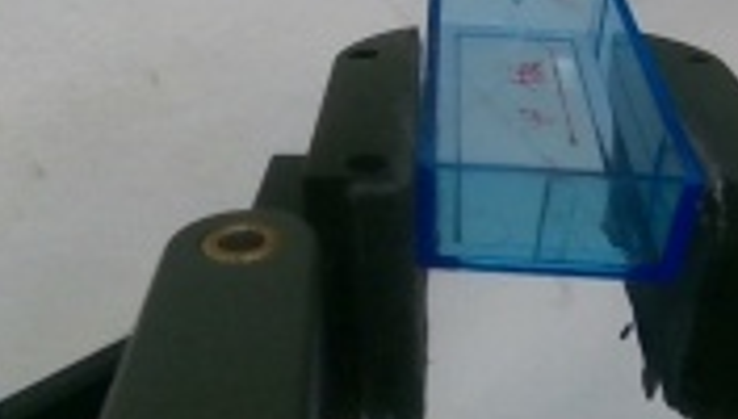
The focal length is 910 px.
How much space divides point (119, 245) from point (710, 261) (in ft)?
0.461

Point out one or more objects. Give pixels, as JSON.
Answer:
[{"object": "cap", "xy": [543, 115]}]

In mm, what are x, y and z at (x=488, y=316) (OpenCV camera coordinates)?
(26, 23, 195)

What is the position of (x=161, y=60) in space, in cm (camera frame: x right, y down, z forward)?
(-4.8, -3.5, 22.1)

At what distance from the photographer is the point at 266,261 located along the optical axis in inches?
3.10

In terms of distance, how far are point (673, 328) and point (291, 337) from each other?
0.044 meters

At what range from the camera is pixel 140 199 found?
0.203 meters

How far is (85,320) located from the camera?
0.621 feet

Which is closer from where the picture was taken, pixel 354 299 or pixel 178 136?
pixel 354 299

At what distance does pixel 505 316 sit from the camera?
19.5 centimetres

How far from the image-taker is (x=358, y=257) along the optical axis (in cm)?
8.6

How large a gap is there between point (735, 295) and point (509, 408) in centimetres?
10.4

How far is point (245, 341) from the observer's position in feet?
0.227

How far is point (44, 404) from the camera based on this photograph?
78 millimetres

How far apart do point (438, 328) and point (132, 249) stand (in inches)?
2.62

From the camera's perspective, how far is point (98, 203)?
202 millimetres
